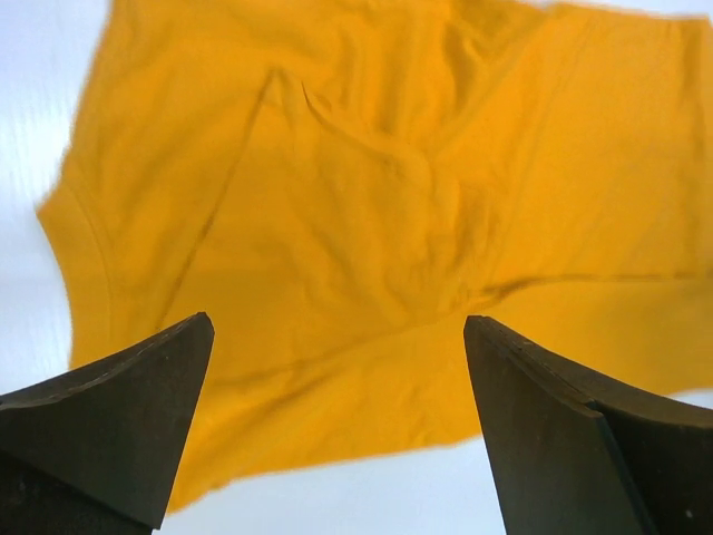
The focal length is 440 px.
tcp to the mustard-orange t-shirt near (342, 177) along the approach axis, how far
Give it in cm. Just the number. 12.8
